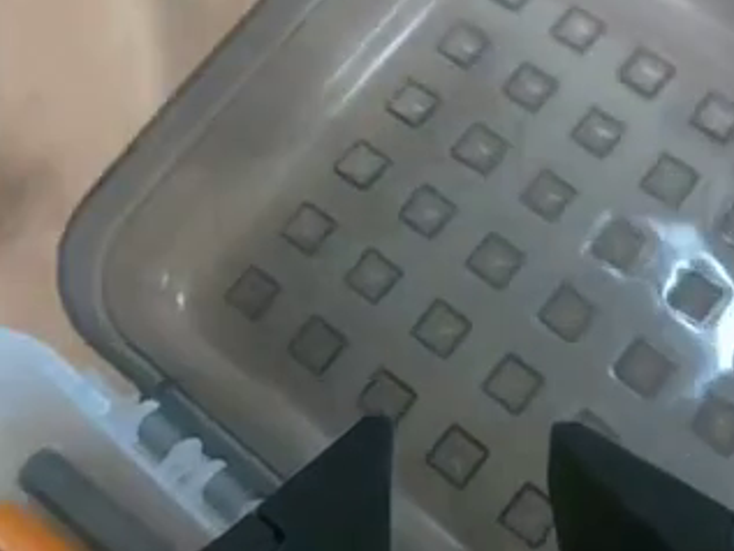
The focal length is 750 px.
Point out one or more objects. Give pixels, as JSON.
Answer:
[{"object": "grey ribbed lid", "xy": [674, 267]}]

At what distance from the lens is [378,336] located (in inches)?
5.72

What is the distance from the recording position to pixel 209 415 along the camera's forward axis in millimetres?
137

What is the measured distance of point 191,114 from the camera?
0.16 metres

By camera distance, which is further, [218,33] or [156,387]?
[218,33]

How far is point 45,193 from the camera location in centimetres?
15.3

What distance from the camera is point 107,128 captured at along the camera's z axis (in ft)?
0.52

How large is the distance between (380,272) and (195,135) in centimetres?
4.8

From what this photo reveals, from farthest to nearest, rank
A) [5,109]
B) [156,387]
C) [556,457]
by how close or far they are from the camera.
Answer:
1. [5,109]
2. [156,387]
3. [556,457]

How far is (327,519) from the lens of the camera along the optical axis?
0.07 m

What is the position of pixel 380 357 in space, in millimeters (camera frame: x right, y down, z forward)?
(3, 16, 144)

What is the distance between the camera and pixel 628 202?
156mm

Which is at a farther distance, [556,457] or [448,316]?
[448,316]

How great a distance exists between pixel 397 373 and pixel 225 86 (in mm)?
70

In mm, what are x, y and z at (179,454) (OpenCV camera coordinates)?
(-33, 32, 131)

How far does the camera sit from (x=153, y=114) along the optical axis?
0.527 feet

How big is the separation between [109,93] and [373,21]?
58mm

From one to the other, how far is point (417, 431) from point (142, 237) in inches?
2.60
